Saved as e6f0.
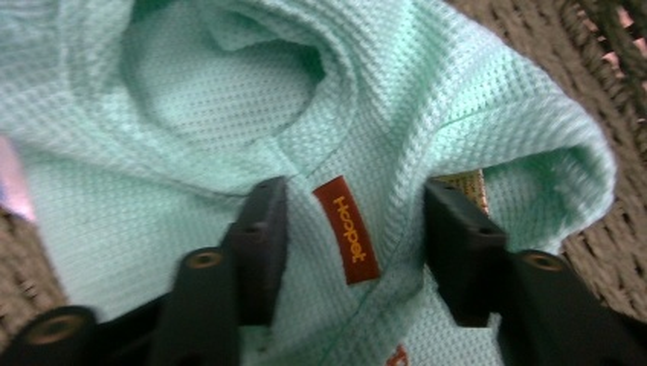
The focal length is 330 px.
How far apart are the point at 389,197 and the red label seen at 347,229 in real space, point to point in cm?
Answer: The distance is about 1.5cm.
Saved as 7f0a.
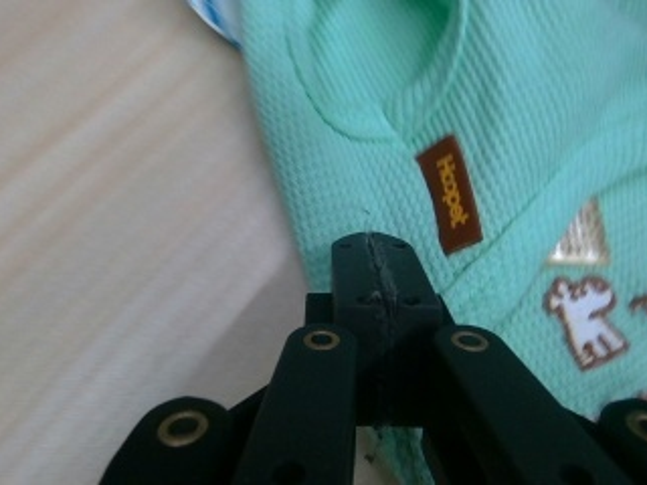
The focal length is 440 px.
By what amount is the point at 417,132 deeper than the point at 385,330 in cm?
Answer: 3.9cm.
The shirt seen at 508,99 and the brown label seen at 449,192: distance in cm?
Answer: That's roughly 2.8cm.
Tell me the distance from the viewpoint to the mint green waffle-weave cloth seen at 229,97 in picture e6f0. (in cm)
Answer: I'd say 9.2cm.
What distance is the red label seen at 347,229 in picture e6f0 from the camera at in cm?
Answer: Roughly 9.2cm from the viewpoint.
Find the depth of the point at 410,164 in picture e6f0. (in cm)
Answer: Roughly 8.8cm.
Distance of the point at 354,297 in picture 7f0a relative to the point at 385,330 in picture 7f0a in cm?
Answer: 0.8cm or so.
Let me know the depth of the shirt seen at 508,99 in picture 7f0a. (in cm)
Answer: About 10.8cm from the camera.
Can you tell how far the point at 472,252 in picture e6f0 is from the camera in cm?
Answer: It's roughly 6.7cm from the lens.
